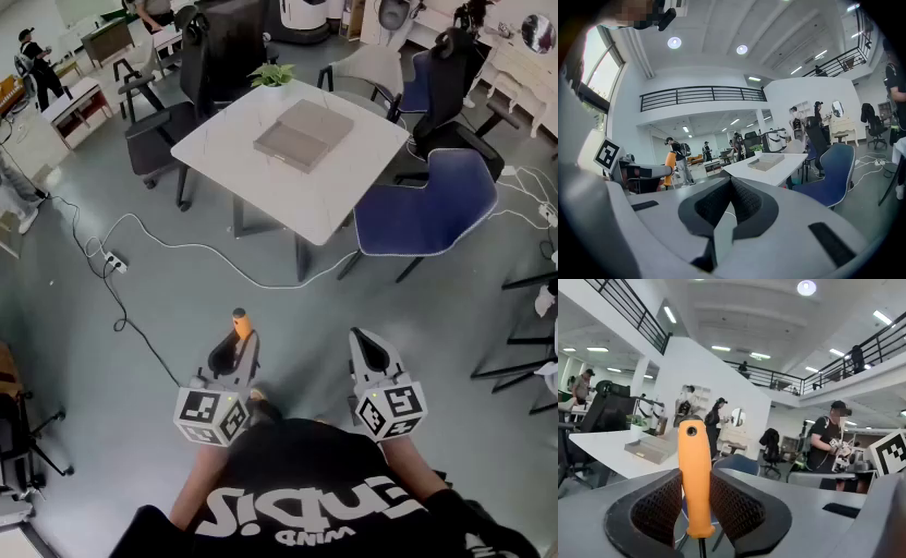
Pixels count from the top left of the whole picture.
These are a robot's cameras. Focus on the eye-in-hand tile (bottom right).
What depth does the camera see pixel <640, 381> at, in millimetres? Approximately 3137 millimetres
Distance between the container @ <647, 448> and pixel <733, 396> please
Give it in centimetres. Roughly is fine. Approximately 354 centimetres
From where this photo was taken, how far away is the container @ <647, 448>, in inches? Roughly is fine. Approximately 29 inches
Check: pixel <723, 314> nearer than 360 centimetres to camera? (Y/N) N
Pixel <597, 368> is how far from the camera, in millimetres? Approximately 4608 millimetres
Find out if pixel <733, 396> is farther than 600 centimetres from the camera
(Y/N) N
